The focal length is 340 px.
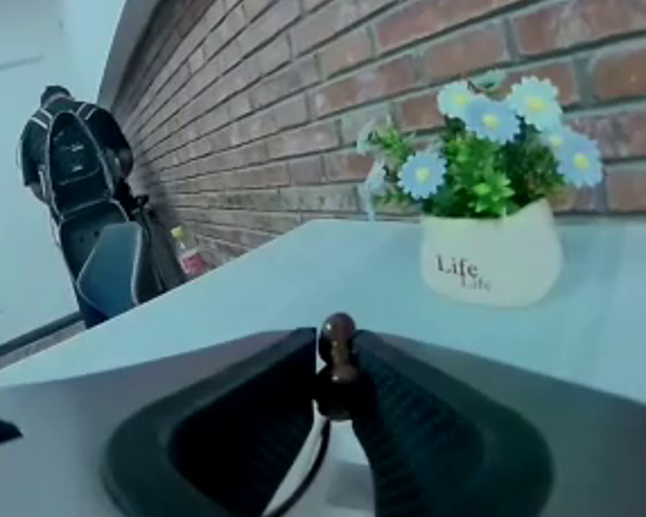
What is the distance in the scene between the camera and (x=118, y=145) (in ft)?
4.69

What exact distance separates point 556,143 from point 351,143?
1.220 feet

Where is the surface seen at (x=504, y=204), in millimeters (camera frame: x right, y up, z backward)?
(128, 34, -220)

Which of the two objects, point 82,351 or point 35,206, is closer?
point 82,351

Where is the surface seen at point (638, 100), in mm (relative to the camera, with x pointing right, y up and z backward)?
(296, 128, -223)

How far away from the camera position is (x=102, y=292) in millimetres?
1053

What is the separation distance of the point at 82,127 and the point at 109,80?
0.910ft

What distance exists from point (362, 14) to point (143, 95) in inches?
50.53

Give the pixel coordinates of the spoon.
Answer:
[333, 346]

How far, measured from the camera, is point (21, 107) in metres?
1.93

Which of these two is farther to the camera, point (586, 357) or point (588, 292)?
point (588, 292)

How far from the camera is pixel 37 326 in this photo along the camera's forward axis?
2.29 metres

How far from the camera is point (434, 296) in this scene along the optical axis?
0.32 metres

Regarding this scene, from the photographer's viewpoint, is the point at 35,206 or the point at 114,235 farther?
the point at 35,206

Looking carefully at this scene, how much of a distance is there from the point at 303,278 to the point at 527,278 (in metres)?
0.27

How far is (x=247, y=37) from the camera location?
591mm

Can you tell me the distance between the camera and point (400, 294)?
340mm

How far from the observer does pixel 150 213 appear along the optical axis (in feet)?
6.31
